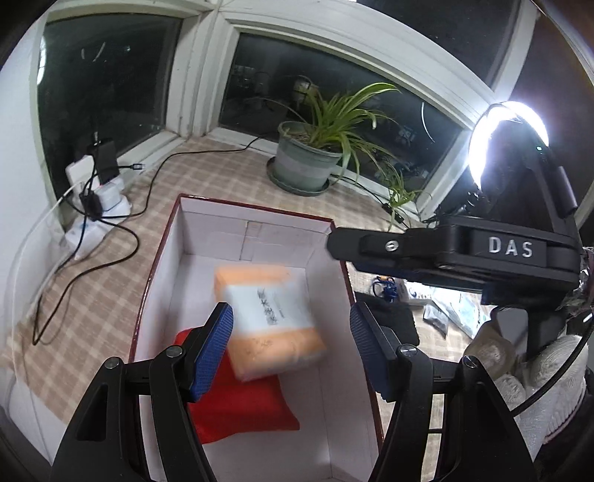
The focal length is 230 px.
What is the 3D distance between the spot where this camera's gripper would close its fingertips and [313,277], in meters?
0.177

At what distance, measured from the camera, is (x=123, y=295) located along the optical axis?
22.3cm

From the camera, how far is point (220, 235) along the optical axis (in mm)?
277

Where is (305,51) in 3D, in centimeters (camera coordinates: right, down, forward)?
(2.9, -45.6, 39.1)

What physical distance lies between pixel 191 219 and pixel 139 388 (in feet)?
0.718

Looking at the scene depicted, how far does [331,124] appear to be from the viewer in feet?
1.341

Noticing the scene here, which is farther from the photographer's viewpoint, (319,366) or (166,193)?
(166,193)

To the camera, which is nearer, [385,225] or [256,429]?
[256,429]

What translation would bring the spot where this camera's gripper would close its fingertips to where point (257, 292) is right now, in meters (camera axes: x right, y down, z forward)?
(-0.035, 0.011, 0.088)

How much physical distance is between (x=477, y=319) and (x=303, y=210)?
18.34 inches

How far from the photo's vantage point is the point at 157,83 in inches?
13.58

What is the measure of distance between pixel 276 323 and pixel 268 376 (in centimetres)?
5.2

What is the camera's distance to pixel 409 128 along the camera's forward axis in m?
0.477

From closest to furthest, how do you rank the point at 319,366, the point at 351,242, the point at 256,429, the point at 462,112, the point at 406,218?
1. the point at 351,242
2. the point at 256,429
3. the point at 319,366
4. the point at 462,112
5. the point at 406,218

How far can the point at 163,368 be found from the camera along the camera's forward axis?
0.063 meters

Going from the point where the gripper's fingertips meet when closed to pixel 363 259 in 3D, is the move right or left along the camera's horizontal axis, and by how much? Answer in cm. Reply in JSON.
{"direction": "right", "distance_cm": 3.5}

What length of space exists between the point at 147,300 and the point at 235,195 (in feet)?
0.987

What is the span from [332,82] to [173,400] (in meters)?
0.600

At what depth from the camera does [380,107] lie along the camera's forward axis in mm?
458

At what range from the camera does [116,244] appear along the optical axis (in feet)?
0.859

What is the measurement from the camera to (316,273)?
0.984ft

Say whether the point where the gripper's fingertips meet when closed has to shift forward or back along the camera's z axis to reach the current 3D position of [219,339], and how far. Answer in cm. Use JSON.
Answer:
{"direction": "back", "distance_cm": 3.4}

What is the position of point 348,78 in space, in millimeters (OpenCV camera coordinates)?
(132, -398, 423)

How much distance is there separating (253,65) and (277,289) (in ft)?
1.764

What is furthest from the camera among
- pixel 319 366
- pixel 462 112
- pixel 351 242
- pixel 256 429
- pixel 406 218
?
pixel 406 218

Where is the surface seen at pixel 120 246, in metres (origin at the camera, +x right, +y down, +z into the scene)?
(-0.251, -0.001, 0.263)
